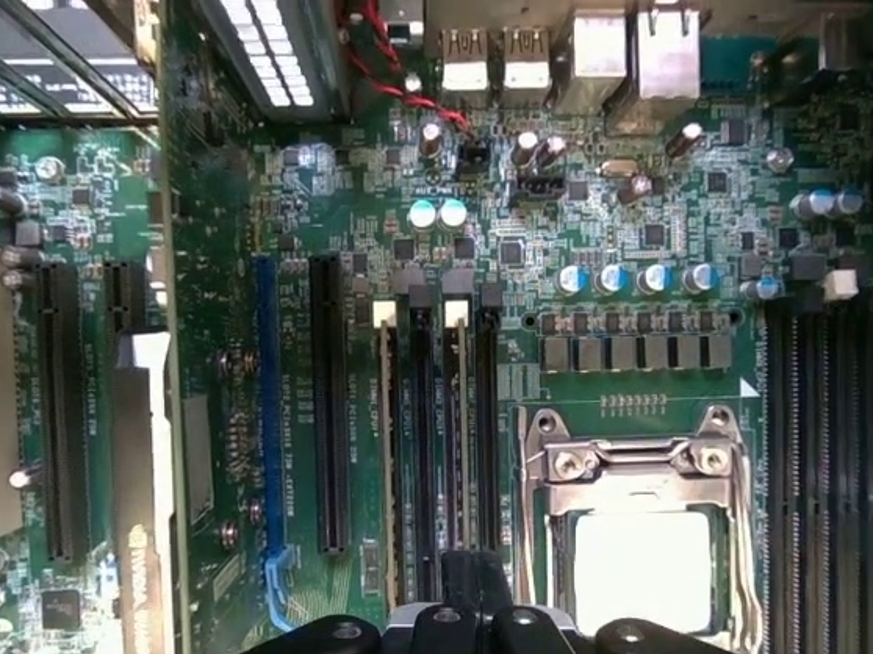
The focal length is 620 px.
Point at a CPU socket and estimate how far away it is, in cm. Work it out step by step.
Pixel: (650, 515)
Endpoints: (522, 536), (752, 530)
Apparent span = sqrt((752 - 522)^2 + (536 - 530)^2) = 230 px
True span ≈ 7.4 cm
Depth = focal length * true span / apparent span = 620 * 7.4 / 230 = 19.9 cm
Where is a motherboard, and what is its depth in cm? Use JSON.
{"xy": [257, 363], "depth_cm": 17.7}
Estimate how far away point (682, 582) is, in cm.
19.1
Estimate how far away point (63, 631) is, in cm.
19.2
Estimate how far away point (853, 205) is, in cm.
19.0
